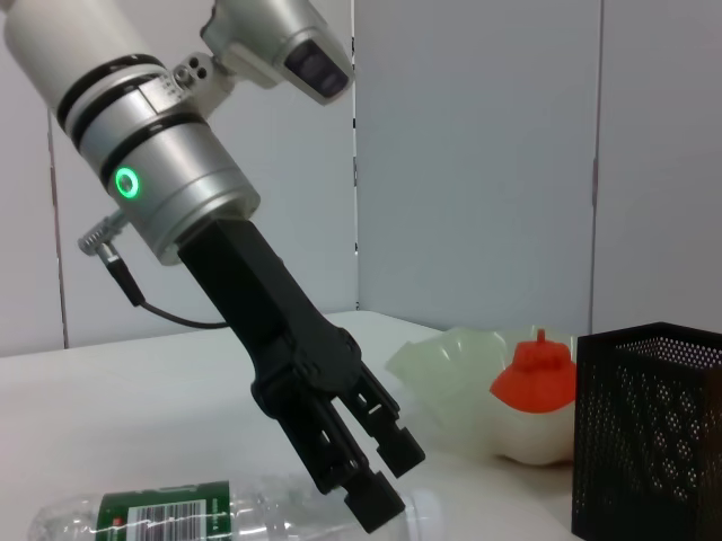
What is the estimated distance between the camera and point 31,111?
758 millimetres

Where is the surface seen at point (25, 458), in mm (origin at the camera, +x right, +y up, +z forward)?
(-246, -133, 494)

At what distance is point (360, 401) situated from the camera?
0.345 m

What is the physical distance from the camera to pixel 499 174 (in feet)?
2.610

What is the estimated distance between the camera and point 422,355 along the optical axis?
56.6cm

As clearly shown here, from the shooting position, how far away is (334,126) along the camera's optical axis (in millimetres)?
978

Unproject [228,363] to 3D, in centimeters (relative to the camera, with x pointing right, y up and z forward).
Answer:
(-15.1, -9.9, 73.6)

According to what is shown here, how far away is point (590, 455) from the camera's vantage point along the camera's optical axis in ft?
1.178

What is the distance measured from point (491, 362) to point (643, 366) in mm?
266

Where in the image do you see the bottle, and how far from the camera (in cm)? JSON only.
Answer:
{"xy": [170, 507], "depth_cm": 30.3}

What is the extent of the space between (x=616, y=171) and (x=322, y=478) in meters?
0.494

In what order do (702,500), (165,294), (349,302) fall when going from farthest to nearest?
(349,302) → (165,294) → (702,500)

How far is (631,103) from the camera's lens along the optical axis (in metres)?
0.657

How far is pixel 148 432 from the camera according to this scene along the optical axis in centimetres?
54.0

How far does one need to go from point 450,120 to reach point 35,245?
0.509 meters

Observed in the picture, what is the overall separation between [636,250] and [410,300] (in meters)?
0.350

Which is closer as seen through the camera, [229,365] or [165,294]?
[229,365]
